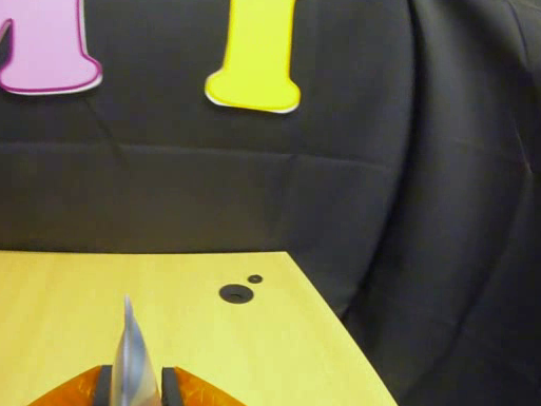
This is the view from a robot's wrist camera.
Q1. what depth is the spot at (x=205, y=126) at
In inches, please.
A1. Depth: 19.9 in.

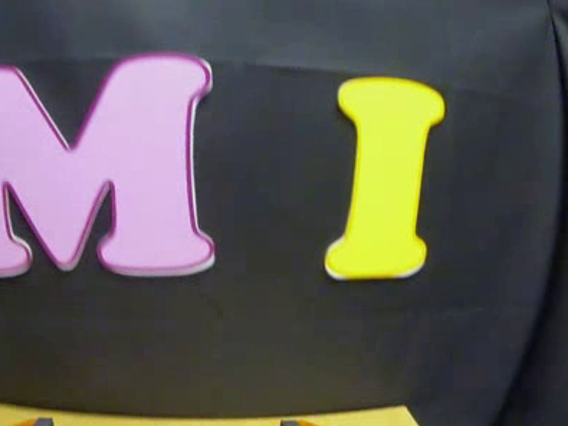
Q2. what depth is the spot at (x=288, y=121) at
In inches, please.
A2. Depth: 23.1 in.

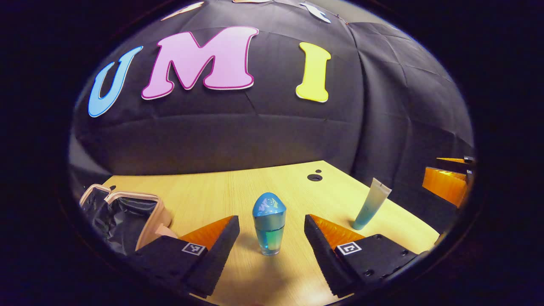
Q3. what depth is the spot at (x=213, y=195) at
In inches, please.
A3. Depth: 13.5 in.

